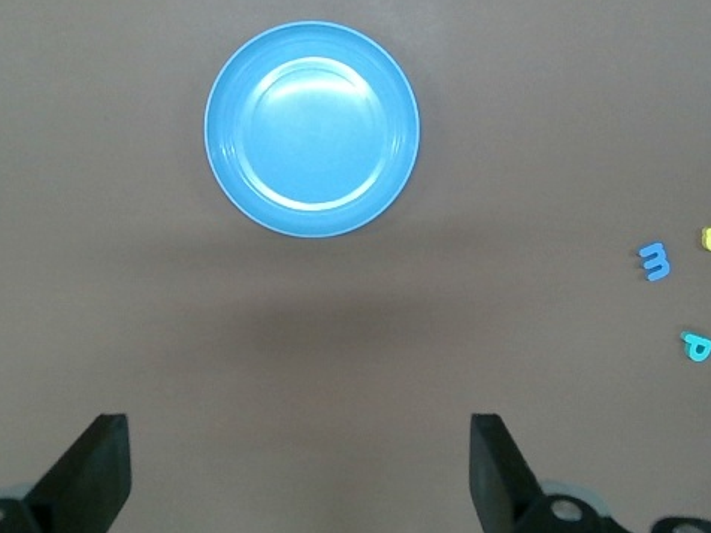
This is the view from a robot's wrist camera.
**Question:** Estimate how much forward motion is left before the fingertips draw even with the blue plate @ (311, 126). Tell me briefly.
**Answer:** Roughly 395 millimeters ahead of the tips.

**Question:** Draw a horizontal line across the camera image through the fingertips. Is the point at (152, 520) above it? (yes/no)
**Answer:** No.

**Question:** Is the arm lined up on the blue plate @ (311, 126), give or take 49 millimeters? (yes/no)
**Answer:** no

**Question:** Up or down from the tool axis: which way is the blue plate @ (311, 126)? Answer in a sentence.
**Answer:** The gripper should go up.

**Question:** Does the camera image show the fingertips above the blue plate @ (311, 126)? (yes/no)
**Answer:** No.

